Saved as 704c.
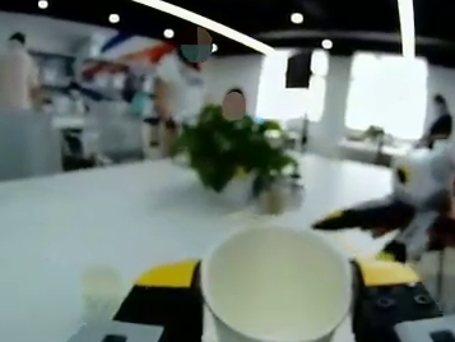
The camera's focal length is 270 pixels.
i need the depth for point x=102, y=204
2.5 feet

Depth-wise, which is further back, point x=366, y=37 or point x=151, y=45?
point x=151, y=45

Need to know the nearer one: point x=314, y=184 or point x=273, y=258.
point x=273, y=258

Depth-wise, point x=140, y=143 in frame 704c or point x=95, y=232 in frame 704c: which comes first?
point x=95, y=232 in frame 704c

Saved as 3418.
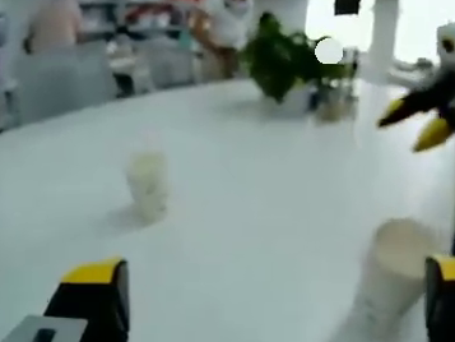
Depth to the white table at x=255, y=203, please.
1.4 feet

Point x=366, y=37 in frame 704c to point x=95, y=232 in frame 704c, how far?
16.2 feet

